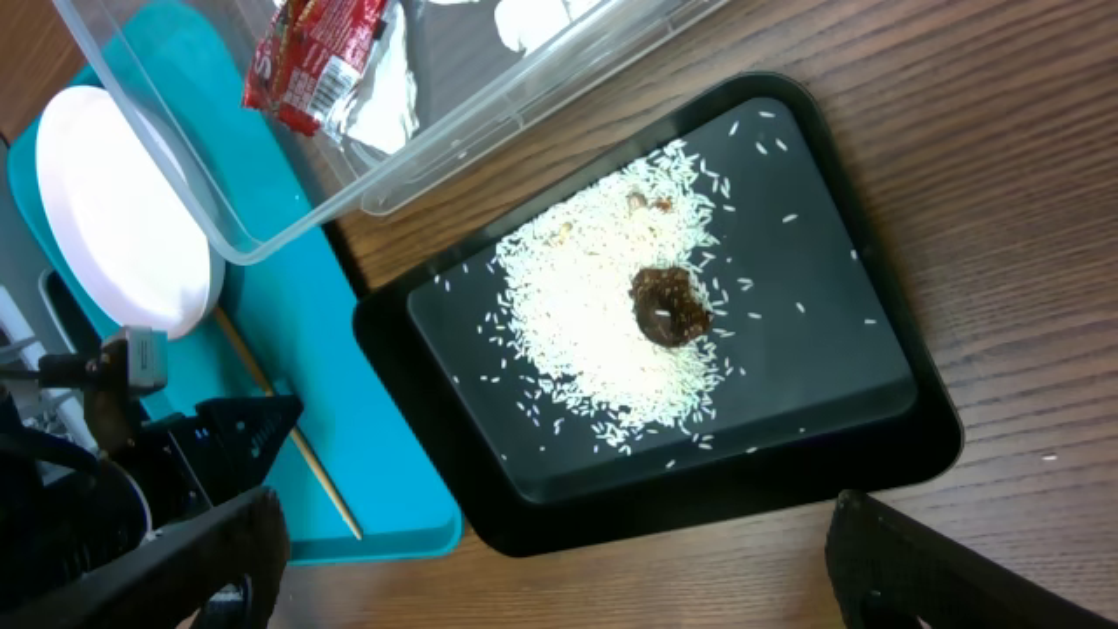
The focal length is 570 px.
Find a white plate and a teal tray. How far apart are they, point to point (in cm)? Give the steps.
White plate: pixel (145, 262), depth: about 44.2 cm
Teal tray: pixel (289, 303), depth: about 40.9 cm
Offset across the image: about 13.4 cm
Depth offset = 44.2 - 40.9 = 3.3 cm
Straight-line distance = sqrt(offset across the image^2 + depth offset^2) = sqrt(13.4^2 + 3.3^2) = 13.8 cm
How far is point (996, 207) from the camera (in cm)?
22.9
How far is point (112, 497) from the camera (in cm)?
31.6
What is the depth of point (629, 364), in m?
0.32
